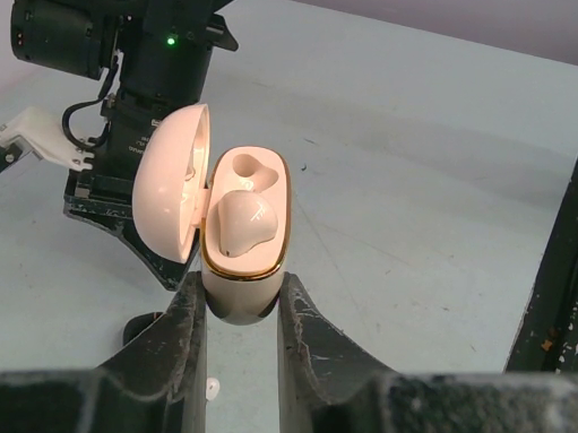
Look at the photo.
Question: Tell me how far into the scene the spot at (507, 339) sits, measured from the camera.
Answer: 40.4 cm

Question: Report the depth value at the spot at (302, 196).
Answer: 51.5 cm

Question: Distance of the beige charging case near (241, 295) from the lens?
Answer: 11.9 cm

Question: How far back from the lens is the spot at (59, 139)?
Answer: 32.1 cm

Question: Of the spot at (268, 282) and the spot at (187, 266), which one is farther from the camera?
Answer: The spot at (187, 266)

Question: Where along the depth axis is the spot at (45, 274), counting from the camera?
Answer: 44.6 cm

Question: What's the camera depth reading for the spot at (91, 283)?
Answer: 43.9 cm

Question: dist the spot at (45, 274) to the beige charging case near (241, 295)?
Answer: 39.6 cm

